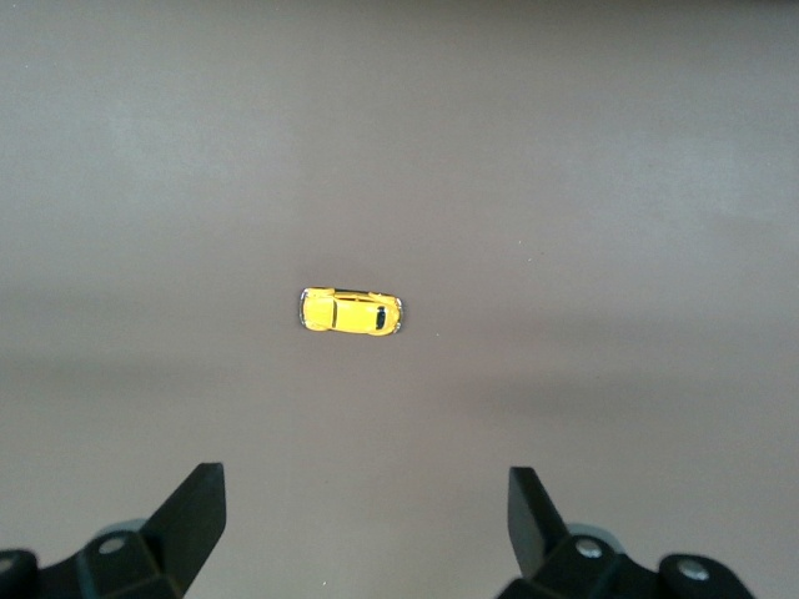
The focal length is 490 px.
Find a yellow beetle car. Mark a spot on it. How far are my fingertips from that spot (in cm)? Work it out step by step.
Where the fingertips would meet: at (370, 477), depth: about 16.4 cm
Yellow beetle car: at (328, 308), depth: about 51.8 cm
Forward = object depth - fingertip depth = 51.8 - 16.4 = 35.4 cm
Right of the fingertips: about -6.8 cm
Down from the fingertips: about -5.2 cm
Distance = sqrt(forward^2 + right^2 + down^2) = sqrt(35.4^2 + (-6.8)^2 + (-5.2)^2) = 36.4 cm
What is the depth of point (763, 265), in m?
0.547
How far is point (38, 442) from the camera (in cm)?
56.9
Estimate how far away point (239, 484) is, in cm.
58.3
